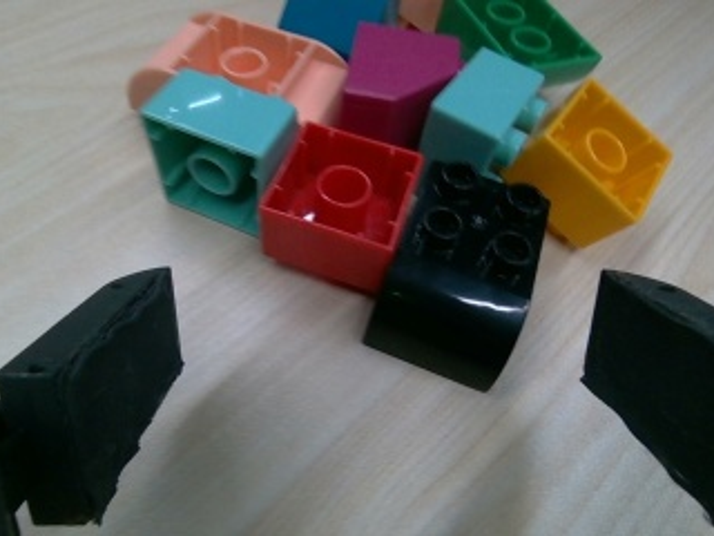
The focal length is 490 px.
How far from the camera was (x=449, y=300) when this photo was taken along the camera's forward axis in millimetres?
107

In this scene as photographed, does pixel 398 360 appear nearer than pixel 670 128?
Yes

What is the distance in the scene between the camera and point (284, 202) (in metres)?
0.12

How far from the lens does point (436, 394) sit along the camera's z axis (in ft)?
0.38

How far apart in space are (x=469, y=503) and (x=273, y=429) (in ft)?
0.15

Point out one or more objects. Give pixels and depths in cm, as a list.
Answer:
- green brick [523, 34]: 15.9 cm
- yellow brick [590, 157]: 12.7 cm
- red brick [342, 206]: 11.2 cm
- black brick [462, 282]: 10.8 cm
- teal brick [215, 139]: 10.7 cm
- magenta brick [396, 77]: 12.6 cm

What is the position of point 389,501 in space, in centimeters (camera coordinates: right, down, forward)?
(0.7, 4.9, 10.1)

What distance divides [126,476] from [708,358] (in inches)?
4.13

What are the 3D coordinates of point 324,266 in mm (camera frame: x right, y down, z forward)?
(-8, 0, 120)

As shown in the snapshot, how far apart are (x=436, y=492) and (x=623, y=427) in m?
0.05

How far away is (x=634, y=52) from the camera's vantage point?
0.20 m

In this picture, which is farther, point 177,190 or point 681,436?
point 177,190

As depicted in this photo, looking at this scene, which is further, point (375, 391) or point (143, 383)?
point (375, 391)

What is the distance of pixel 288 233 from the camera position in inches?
4.46

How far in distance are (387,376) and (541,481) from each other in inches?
1.57

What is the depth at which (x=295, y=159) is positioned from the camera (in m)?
0.12

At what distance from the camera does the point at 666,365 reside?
74 mm

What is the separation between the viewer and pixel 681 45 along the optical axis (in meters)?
0.20
